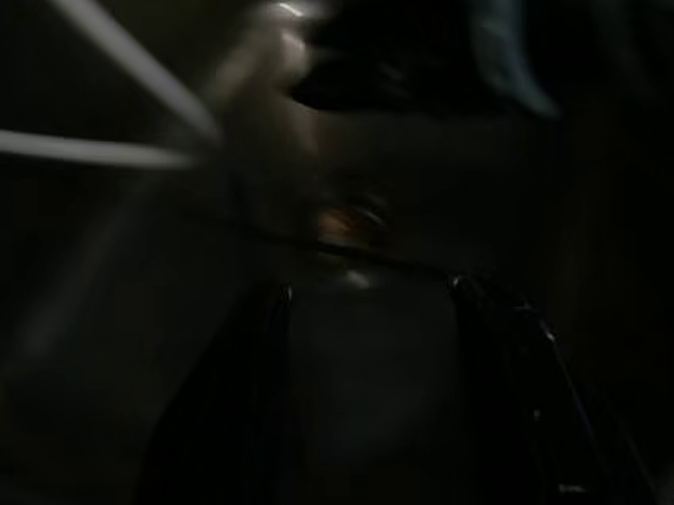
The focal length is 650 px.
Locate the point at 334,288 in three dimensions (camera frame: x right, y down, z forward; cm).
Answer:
(-0.1, 2.2, 42.4)

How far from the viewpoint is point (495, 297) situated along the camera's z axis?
9.6 cm

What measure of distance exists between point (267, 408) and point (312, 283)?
344 millimetres

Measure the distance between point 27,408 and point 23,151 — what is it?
5.73 inches

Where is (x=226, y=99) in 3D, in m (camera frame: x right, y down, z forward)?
(-0.089, -0.124, 0.512)

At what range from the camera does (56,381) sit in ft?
1.24

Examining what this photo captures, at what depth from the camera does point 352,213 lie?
1.523ft

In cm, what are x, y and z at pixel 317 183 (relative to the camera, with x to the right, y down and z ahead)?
(-1.4, -5.2, 47.9)

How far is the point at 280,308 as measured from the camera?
0.10 meters

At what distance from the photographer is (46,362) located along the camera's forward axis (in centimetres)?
38.3

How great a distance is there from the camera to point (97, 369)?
1.267ft

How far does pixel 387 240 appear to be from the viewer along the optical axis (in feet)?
1.48

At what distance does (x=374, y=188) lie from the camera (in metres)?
0.47

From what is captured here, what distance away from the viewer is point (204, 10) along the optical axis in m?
0.51
